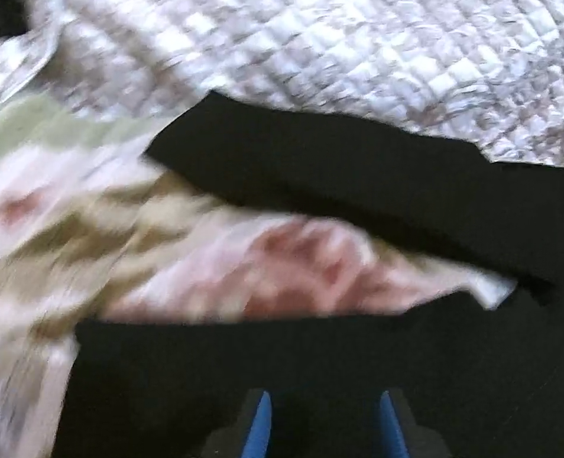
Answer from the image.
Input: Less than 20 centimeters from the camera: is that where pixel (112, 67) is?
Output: no
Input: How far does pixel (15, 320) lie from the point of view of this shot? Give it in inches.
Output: approximately 6 inches
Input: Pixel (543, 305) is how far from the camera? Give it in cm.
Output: approximately 21 centimeters
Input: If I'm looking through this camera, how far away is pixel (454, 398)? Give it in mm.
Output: approximately 154 millimeters
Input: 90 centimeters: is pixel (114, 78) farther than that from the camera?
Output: no
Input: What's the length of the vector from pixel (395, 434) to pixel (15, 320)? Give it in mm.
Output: approximately 198 millimeters
